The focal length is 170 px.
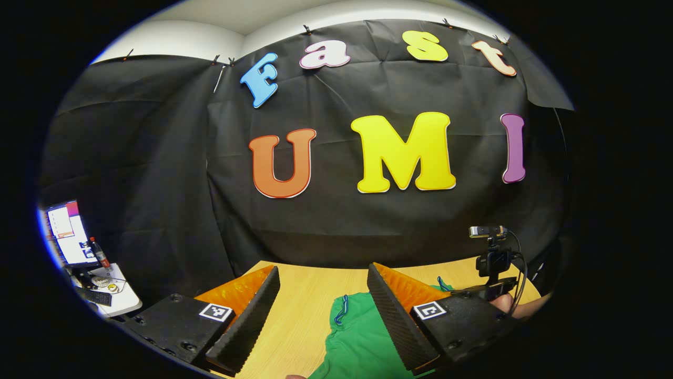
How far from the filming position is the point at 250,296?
7.8cm

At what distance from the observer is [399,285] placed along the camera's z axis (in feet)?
0.334

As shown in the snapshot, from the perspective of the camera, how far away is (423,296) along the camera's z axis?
8.1 centimetres

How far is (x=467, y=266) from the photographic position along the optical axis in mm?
425
